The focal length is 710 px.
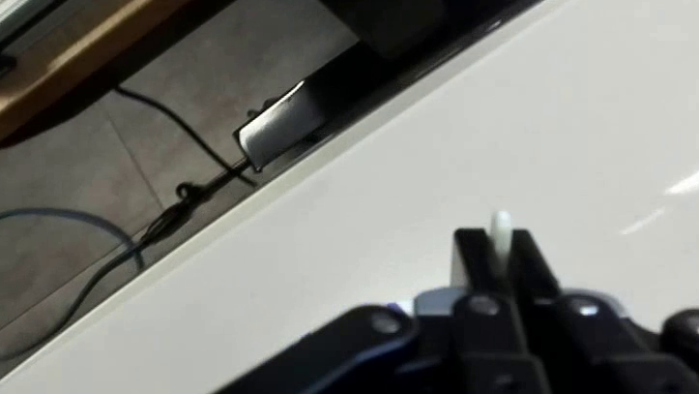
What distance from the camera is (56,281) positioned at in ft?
4.451

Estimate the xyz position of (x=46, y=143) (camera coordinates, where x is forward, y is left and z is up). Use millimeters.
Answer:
(1350, 570, 100)

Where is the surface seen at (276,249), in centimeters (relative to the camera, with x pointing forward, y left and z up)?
(30.2, 3.1, -2.2)

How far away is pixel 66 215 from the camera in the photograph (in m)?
1.345

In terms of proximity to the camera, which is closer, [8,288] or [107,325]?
[107,325]

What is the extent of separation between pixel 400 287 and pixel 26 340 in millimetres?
1287

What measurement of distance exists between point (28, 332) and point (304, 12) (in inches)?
31.75

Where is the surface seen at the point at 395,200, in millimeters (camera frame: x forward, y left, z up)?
(288, -19, -2)

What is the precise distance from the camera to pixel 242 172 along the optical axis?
1243mm

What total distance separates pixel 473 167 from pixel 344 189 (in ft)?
0.175

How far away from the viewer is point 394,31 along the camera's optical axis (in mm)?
850

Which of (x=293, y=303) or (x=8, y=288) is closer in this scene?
(x=293, y=303)

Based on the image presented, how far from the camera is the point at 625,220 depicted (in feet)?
0.880

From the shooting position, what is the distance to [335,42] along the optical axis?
1.197 m

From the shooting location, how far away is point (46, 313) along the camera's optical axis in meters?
1.364

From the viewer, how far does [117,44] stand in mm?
458

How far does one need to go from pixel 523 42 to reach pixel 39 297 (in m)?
1.302

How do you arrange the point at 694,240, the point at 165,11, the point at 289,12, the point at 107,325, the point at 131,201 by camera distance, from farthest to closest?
the point at 131,201 > the point at 289,12 > the point at 165,11 > the point at 107,325 > the point at 694,240

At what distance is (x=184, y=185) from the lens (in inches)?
50.40

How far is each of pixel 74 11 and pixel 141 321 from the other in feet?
0.715

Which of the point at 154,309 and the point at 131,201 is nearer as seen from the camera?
the point at 154,309

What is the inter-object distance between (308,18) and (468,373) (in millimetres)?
1159

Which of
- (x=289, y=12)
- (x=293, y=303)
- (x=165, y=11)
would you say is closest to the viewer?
(x=293, y=303)
